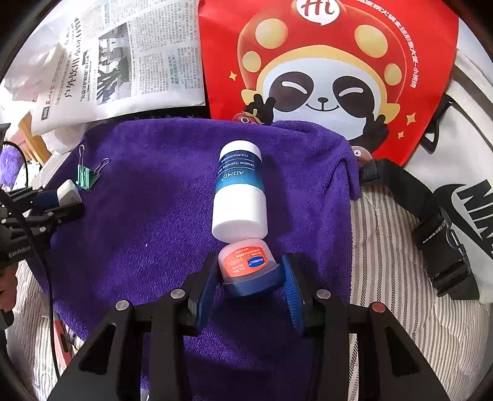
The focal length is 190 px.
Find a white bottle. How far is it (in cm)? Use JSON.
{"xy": [240, 206], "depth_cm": 11.1}
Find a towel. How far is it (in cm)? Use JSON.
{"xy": [142, 234], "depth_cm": 13.8}
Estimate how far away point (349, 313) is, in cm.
6.5
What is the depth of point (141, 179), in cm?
17.1
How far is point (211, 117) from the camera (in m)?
0.187
